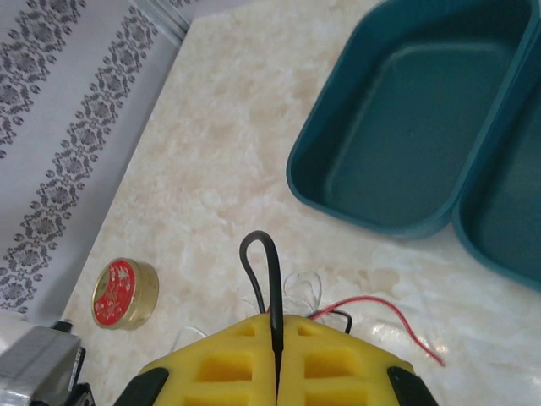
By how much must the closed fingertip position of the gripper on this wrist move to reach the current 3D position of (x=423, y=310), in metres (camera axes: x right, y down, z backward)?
(0.132, 0.055, -0.195)

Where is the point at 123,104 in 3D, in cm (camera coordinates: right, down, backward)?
(-29.7, -20.7, -66.9)

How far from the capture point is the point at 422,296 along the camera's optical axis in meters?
0.29

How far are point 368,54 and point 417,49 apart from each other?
5.6cm

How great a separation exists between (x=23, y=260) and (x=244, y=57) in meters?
0.52

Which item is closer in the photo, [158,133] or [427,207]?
[427,207]

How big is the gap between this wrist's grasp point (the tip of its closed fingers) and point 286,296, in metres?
0.28

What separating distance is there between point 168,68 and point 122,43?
0.11 metres

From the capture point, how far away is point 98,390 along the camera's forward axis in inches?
18.44

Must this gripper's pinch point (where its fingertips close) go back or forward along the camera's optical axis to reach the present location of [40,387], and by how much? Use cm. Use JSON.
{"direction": "forward", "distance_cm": 4.6}

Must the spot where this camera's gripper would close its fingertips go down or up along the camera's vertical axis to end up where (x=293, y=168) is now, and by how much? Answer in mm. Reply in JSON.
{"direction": "up", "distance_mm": 74}

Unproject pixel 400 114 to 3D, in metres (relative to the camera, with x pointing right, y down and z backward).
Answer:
(0.141, -0.100, -0.361)

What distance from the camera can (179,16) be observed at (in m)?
0.70

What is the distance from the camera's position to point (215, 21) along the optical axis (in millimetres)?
650

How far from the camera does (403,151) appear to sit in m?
0.34

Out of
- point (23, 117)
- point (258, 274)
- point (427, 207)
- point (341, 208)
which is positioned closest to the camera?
point (427, 207)

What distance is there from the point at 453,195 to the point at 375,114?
0.553 ft

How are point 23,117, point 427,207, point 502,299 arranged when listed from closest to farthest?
point 502,299
point 427,207
point 23,117

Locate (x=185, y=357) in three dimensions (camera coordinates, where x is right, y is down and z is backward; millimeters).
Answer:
(-17, 31, -68)

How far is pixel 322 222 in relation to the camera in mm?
372

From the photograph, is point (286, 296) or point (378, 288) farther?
point (286, 296)

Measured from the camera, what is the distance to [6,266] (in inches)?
21.73

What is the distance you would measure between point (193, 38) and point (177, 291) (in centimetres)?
51.1

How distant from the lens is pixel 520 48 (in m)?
0.25

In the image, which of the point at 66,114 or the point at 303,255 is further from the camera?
the point at 66,114

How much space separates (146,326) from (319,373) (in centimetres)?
44.9

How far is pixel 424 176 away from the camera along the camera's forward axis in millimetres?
323
